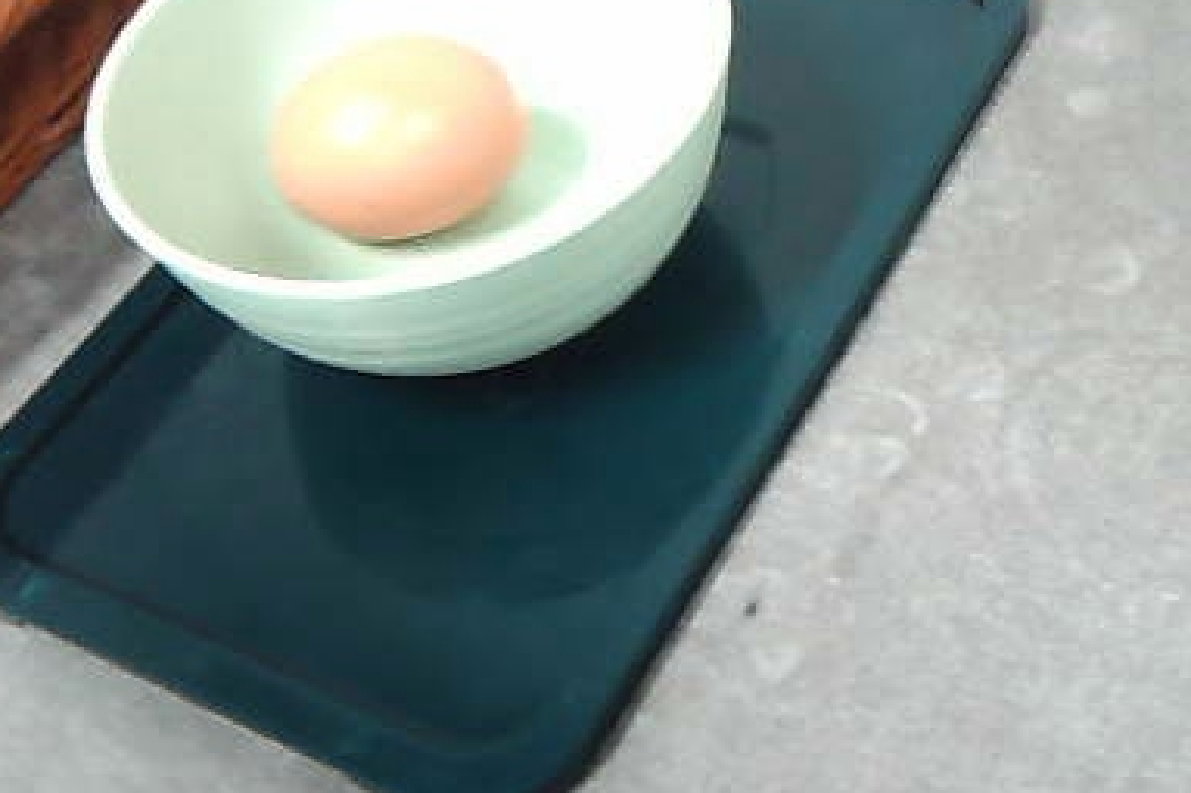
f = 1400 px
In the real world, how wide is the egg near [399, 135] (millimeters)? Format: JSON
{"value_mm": 58}
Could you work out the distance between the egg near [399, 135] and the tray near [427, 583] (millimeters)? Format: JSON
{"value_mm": 100}
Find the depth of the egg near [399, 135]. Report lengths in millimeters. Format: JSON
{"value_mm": 309}
